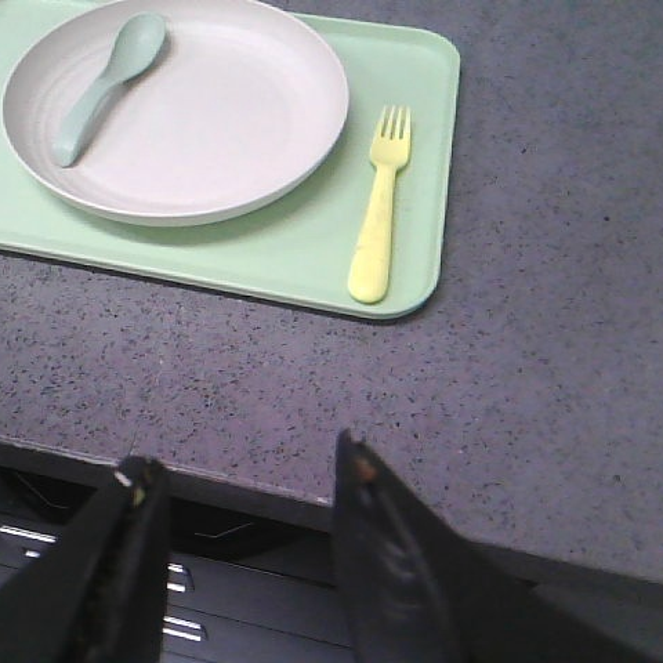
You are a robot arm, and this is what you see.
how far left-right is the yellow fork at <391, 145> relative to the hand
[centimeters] Approximately 9.7 cm right.
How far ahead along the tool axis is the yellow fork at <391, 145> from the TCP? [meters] Close to 0.360 m.
